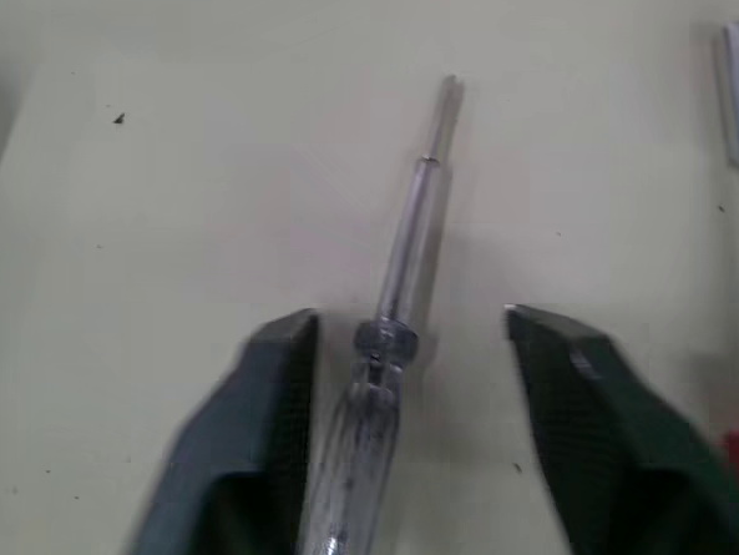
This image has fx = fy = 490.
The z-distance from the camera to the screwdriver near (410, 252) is 0.11 m.
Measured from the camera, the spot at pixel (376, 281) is 0.11 m away.
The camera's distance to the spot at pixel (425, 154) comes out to 0.11 m.
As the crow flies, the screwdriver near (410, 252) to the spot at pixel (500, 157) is 0.03 m.
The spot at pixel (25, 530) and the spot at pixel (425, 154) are 0.12 m apart.
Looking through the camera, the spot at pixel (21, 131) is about 0.12 m away.
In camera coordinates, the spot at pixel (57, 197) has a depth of 0.12 m.
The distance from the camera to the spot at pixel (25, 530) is 0.10 m.
